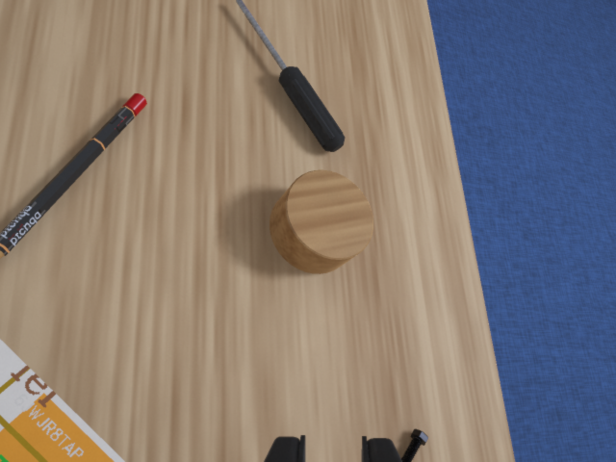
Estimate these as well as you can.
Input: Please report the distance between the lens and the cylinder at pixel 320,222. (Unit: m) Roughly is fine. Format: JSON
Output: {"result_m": 0.26}
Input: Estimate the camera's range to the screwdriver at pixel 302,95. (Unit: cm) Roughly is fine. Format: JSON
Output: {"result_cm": 30}
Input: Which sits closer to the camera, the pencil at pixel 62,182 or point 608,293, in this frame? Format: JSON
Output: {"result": "pencil at pixel 62,182"}
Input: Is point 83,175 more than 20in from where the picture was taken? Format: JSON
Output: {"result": false}
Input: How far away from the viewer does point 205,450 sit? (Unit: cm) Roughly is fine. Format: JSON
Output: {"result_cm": 22}
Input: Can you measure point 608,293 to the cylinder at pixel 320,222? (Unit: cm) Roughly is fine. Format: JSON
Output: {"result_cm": 137}
